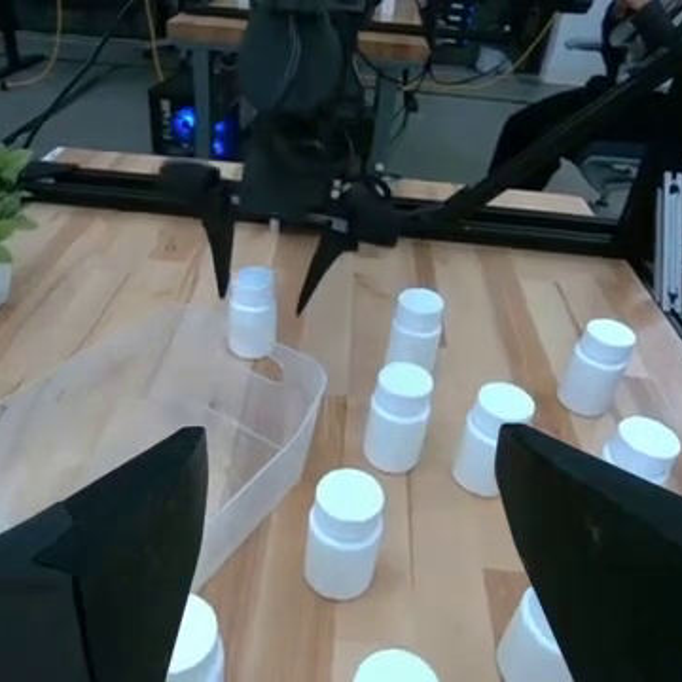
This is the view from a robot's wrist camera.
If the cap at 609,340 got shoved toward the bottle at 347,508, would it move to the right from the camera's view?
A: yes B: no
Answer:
B
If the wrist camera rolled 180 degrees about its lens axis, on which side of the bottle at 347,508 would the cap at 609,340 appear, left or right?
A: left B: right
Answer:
A
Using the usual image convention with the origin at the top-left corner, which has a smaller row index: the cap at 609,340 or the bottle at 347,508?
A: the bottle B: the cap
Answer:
B
